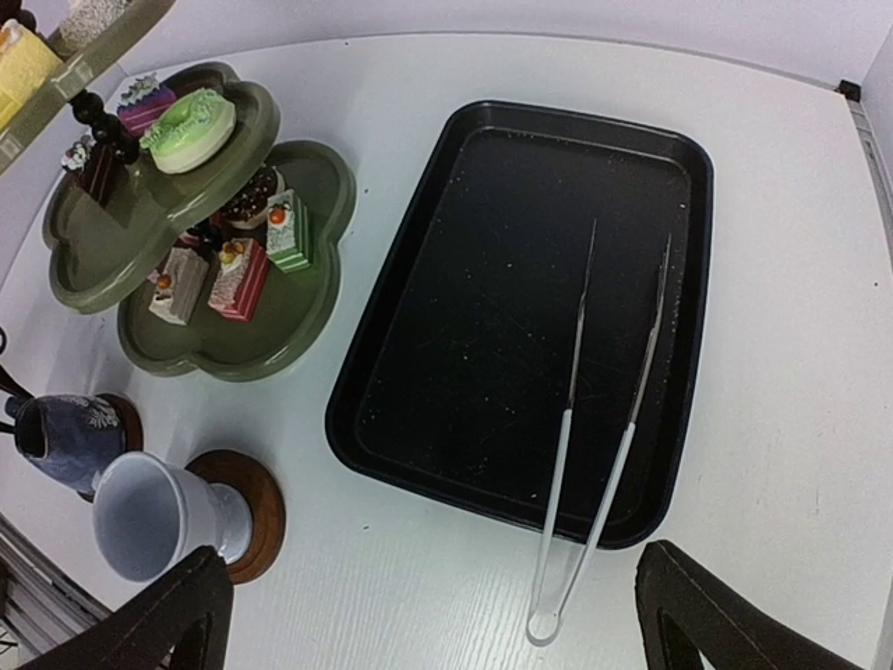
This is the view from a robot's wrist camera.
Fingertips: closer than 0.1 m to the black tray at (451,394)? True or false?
false
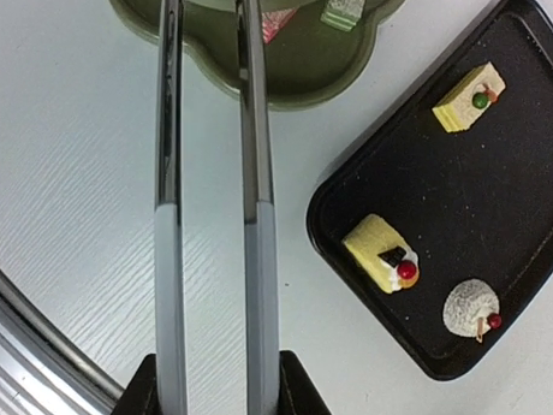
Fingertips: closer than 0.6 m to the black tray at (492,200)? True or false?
true
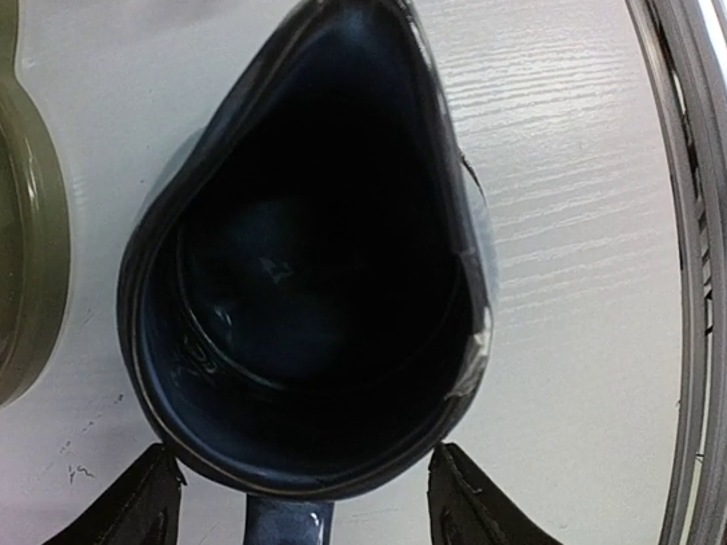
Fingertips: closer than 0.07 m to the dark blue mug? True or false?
true
